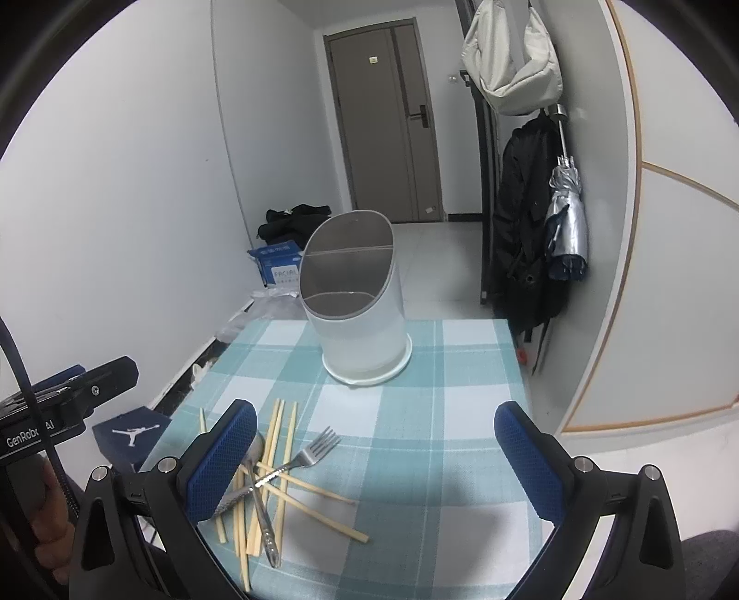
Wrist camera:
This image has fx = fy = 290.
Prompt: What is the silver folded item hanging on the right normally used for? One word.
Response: Rain

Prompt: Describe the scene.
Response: A table with a teal and white checked cloth stands in a narrow, white-walled room, with a white divided container and some loose cutlery on it. Bags and an umbrella hang on the right, and a brown-grey door is at the far end. Two gripper fingers with blue pads reach in from the bottom of the view.

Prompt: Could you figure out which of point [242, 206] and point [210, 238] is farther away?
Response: point [242, 206]

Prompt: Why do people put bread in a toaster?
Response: They do it to make the bread warm, brown and crisp.

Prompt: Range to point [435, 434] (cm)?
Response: 26.1 cm

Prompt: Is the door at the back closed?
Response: Yes, the door at the back is closed.

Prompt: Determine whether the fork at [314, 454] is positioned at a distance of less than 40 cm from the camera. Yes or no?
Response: yes

